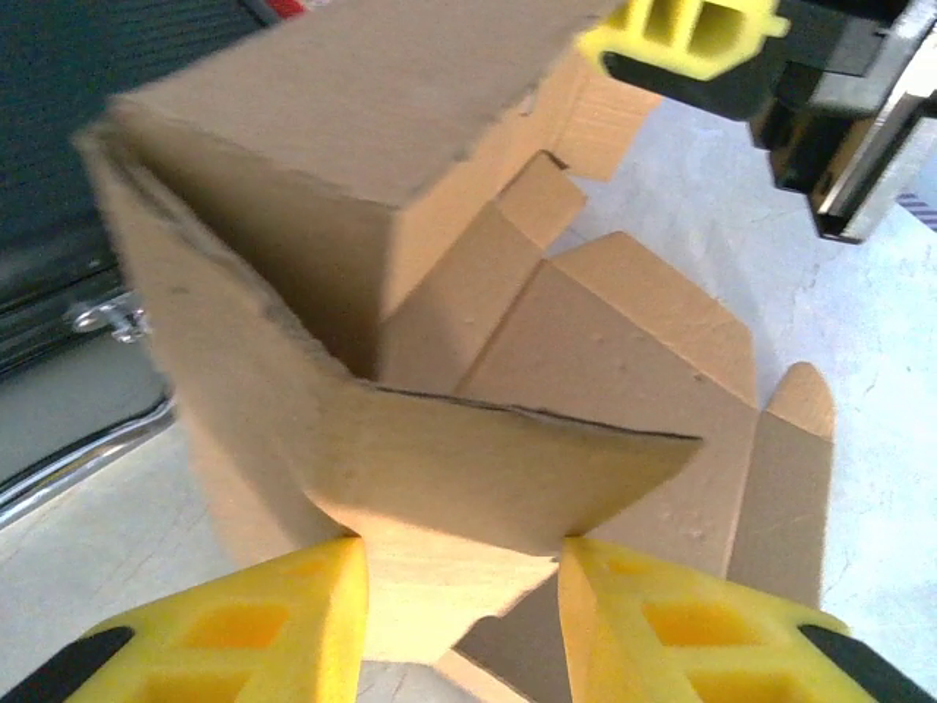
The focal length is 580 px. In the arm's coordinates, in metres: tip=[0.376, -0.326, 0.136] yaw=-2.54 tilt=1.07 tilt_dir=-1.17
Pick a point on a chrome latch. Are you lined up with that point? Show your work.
Chrome latch: pixel (122, 314)
Going straight down, the gripper lands at: (465, 571)
Gap right in the image: about -0.084 m
Gap up in the image: about 0.086 m
Image right, in the arm's axes = (cos(yaw), sin(yaw)) = (cos(-2.54), sin(-2.54)) = (-0.824, -0.566)
Image up, in the arm's axes = (-sin(yaw), cos(yaw)) = (0.566, -0.824)
Move = gap right * image right + gap up * image up = -0.084 * (-0.824, -0.566) + 0.086 * (0.566, -0.824) = (0.118, -0.023) m
Target = tip + move = (0.376, -0.326) + (0.118, -0.023) = (0.494, -0.349) m
Distance to move = sqrt(0.118^2 + (-0.023)^2) = 0.120 m
Lined up (within 0.02 m)? 0.120 >= 0.02, so no
